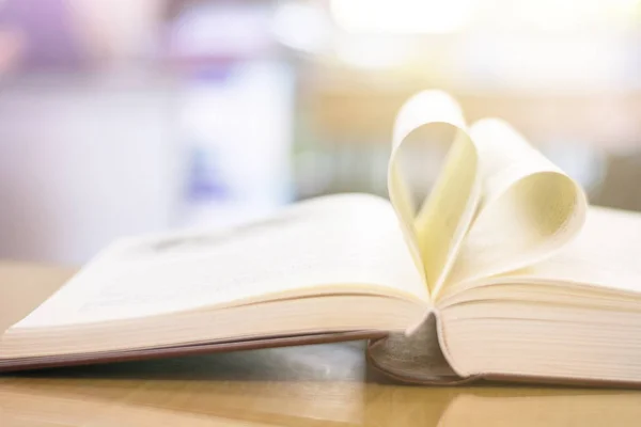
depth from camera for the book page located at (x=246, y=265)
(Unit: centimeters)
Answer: 41.4
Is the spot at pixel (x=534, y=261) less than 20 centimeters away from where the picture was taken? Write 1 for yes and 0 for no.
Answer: 0
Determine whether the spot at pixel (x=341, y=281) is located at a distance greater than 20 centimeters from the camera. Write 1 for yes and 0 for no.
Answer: 1
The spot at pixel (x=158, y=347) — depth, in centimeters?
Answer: 37.9
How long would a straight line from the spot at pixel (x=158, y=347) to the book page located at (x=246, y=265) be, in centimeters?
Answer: 4.9
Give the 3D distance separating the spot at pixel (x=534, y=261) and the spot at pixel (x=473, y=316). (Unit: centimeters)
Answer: 2.5
